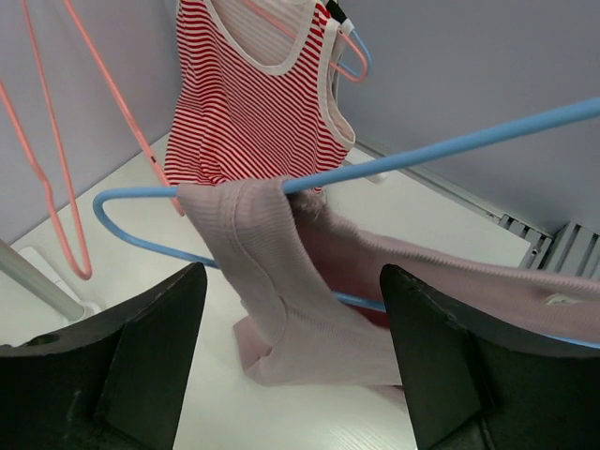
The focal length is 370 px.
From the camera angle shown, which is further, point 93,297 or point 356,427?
point 93,297

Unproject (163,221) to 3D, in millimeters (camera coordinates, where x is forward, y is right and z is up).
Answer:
(658, -249, 12)

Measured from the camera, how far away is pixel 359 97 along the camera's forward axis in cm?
75.4

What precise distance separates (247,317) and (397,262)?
0.438 m

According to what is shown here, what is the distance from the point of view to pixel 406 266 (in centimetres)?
15.4

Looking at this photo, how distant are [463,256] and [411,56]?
35.1 cm

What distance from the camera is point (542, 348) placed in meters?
0.068

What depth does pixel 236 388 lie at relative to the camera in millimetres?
502

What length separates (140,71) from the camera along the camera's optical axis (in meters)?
0.655

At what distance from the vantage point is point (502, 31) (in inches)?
19.99

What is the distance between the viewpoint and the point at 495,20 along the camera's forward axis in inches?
19.88

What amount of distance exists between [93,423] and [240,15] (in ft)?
1.726

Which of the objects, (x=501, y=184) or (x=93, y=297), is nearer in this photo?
(x=93, y=297)

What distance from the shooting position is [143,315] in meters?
0.092

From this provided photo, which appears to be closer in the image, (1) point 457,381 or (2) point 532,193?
(1) point 457,381

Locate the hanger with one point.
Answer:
(423,155)

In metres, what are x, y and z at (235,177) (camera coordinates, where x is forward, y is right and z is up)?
(0.664, -0.119, 0.092)

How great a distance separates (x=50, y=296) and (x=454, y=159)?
69.9cm
